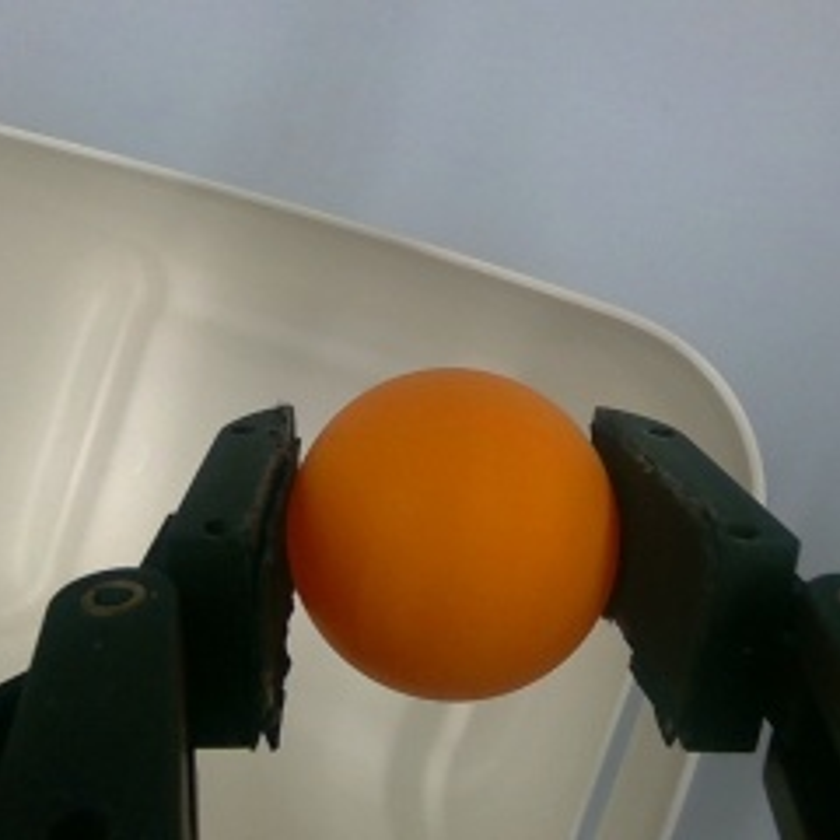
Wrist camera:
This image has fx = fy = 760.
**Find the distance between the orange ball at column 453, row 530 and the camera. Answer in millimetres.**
roughly 79 mm

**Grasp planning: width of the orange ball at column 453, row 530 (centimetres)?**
roughly 3.8 cm

